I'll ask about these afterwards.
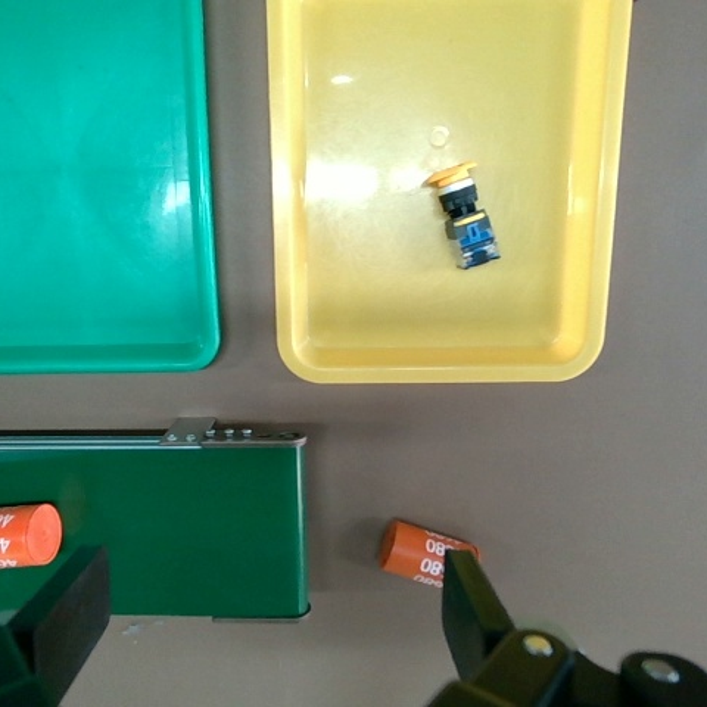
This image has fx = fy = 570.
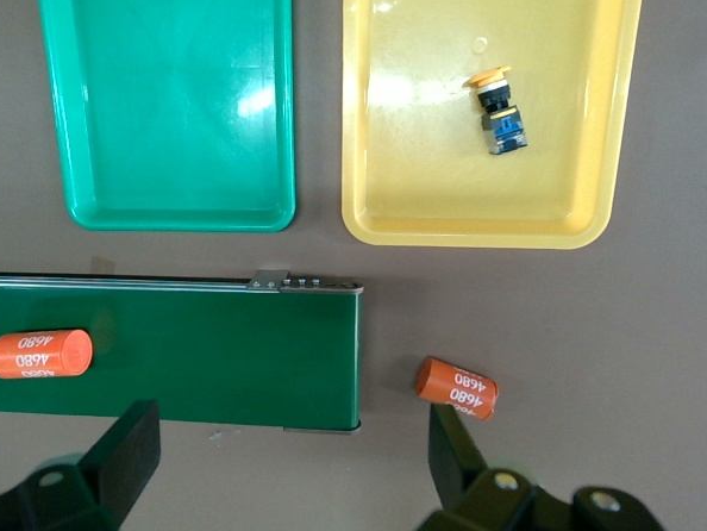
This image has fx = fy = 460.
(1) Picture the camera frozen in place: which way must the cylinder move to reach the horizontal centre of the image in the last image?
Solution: right
